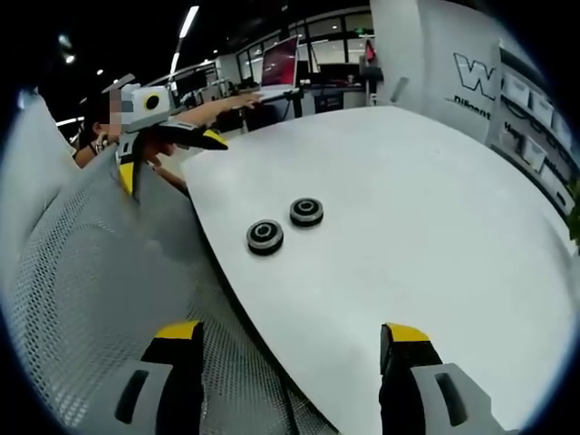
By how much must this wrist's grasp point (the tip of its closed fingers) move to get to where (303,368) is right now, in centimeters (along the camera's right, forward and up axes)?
(0.5, 0.5, -5.4)

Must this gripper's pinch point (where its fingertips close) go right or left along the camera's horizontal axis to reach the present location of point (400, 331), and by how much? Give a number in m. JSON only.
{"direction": "right", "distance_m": 0.055}

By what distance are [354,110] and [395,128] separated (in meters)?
0.296

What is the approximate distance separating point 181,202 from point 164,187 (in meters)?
0.045

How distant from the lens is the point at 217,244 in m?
0.238

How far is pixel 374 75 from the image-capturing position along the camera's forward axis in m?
1.604

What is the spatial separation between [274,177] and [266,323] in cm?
25.1

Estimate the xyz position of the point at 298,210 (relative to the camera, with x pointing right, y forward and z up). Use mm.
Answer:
(8, 236, 25)

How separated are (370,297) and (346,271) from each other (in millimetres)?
38

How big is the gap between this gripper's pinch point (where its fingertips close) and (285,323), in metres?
0.044

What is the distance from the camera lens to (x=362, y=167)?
33.6 centimetres

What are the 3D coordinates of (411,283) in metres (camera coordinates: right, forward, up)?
(0.126, 0.169, -0.056)

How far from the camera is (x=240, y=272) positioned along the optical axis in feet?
0.673

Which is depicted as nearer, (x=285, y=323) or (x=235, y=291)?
(x=285, y=323)

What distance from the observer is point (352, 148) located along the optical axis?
40.1cm

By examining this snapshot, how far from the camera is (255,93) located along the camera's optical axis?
0.537 metres

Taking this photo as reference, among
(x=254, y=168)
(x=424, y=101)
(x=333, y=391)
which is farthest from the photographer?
(x=424, y=101)

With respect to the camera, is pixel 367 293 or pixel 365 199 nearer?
pixel 367 293

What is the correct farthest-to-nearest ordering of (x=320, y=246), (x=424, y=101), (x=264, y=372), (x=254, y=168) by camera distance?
(x=424, y=101) > (x=254, y=168) > (x=320, y=246) > (x=264, y=372)

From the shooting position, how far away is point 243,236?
243 mm

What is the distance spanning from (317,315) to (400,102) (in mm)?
2361

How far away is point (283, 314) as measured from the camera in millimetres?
168

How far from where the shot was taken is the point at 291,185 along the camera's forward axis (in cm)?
31.0

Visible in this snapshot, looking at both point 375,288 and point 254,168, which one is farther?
point 254,168

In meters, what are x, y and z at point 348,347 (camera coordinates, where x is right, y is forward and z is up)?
(0.048, 0.138, -0.101)

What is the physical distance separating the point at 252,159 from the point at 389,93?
2.261 m

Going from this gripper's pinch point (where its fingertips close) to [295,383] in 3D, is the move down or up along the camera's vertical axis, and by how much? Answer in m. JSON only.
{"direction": "down", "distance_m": 0.065}
